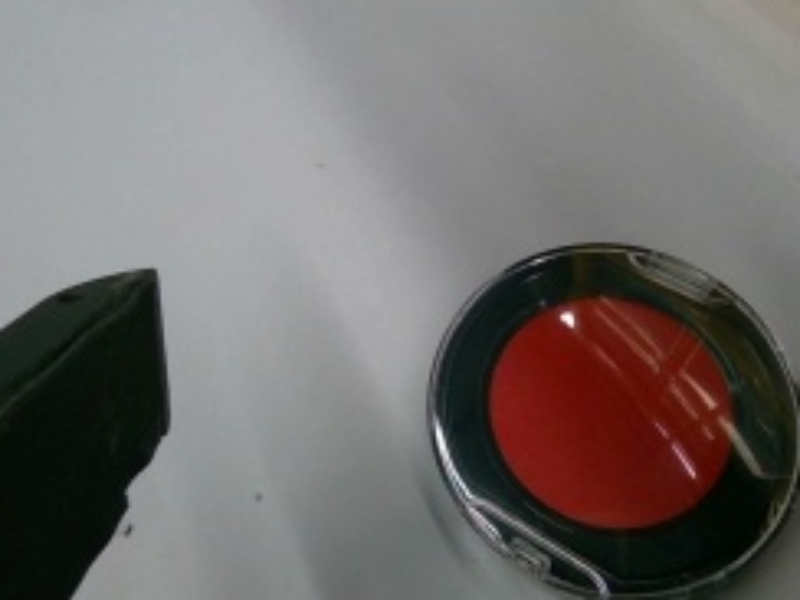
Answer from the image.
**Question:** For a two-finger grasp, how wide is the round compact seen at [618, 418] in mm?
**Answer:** Around 61 mm across.

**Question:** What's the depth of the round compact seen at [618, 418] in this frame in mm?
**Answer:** Close to 119 mm.

